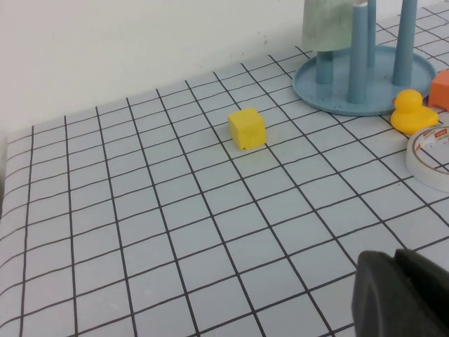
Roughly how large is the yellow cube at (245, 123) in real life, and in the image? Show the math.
True size ≈ 4.9 cm
Endpoints: (241, 110), (253, 147)
Apparent size = √((253 − 241)² + (147 − 110)²) = 39 px
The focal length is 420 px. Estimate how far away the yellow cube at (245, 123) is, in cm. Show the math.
Distance = focal length × true size / apparent size = 420 × 4.9 / 39 = 52.8 cm
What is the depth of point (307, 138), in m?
0.54
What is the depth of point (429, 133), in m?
0.49
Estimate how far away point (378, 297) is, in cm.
9.2
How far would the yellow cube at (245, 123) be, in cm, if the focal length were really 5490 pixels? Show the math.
Distance = focal length × true size / apparent size = 5490 × 4.9 / 39 = 689.8 cm
